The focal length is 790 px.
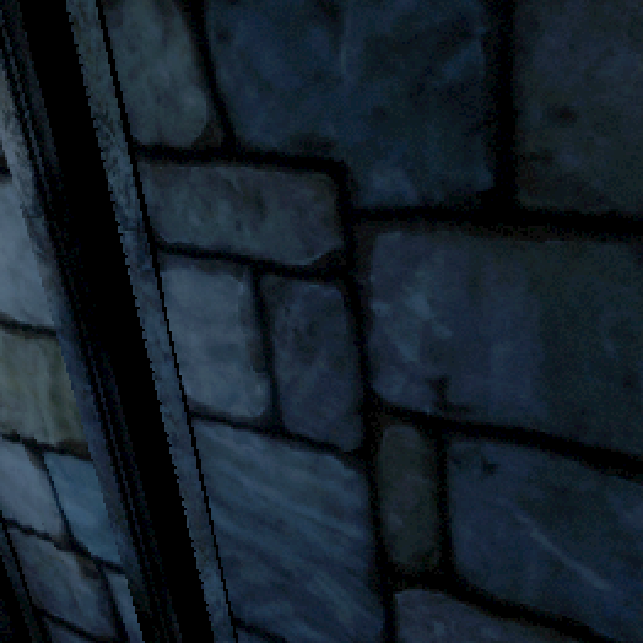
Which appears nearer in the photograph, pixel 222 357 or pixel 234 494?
pixel 222 357

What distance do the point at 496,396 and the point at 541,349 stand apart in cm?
14

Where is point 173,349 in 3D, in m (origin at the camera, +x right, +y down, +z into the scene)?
(-0.36, 0.06, 1.87)

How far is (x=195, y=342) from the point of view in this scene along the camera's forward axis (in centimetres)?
183

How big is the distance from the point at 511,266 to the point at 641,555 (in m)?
0.61

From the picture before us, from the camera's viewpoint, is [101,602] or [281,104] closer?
[281,104]

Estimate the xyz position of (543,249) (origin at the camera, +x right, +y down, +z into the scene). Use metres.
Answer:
(0.35, -0.13, 1.36)

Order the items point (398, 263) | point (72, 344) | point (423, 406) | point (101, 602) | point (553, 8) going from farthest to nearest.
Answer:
point (101, 602) > point (72, 344) > point (423, 406) > point (398, 263) > point (553, 8)

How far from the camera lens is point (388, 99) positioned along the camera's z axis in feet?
4.33

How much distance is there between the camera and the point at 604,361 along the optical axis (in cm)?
143

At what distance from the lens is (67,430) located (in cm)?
229

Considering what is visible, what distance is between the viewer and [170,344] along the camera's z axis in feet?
6.10

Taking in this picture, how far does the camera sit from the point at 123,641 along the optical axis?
2.81 meters

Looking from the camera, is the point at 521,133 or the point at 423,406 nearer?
the point at 521,133

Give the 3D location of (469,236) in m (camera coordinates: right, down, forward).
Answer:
(0.24, -0.15, 1.40)

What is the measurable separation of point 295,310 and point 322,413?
0.26m

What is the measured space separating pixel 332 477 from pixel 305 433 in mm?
121

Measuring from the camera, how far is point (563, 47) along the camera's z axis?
1176mm

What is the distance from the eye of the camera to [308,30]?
131cm

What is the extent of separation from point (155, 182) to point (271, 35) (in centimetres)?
44

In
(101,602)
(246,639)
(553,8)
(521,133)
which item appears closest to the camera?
(553,8)

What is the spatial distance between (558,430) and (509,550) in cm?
34

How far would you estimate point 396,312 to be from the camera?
1.55 m
